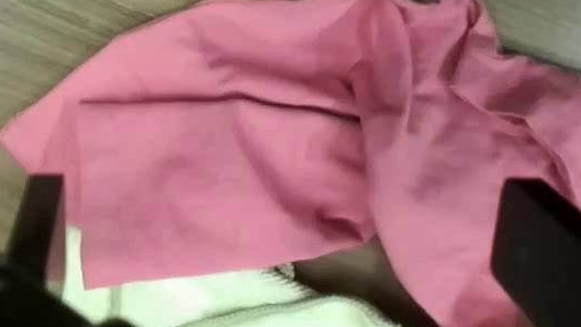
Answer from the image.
As far as I can tell, the surface at x=451, y=106 is 39 cm from the camera.
The photo places the surface at x=49, y=77 at a depth of 36 cm.
Measured from the camera, the surface at x=457, y=40 is 39 cm away.
The photo places the surface at x=448, y=170 at a depth of 38 cm.
A string stretched from the surface at x=49, y=77 to the surface at x=171, y=292 would measure 12 cm.
The segment joining the surface at x=93, y=2 and the surface at x=448, y=170 has a length of 18 cm.
Seen from the camera, the surface at x=171, y=292 lies at a depth of 39 cm.
The surface at x=288, y=52 appears at a camera distance of 38 cm.
